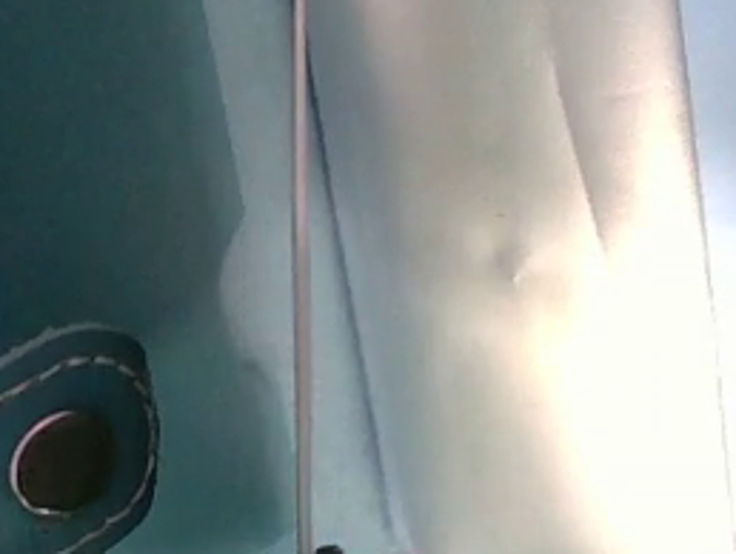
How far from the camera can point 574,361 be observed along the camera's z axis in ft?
0.42

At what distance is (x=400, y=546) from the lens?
0.15m

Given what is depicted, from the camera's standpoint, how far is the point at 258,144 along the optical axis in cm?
13.2

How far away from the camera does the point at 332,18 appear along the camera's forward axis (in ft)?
0.42

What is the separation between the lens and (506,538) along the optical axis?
13.9cm

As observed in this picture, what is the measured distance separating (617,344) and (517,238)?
0.02m

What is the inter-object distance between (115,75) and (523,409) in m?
0.06

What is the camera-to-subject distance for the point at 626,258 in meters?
0.12

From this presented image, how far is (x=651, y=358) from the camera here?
128 mm

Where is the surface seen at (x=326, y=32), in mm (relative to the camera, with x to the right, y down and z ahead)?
(-5, -28, 128)

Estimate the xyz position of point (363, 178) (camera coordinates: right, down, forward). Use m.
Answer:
(-0.001, -0.012, 0.131)

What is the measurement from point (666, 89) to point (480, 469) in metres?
0.05

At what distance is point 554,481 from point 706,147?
0.145ft

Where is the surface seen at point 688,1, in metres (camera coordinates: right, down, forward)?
(0.037, -0.032, 0.130)

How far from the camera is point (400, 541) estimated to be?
146 mm

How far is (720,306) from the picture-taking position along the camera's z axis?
5.72 inches
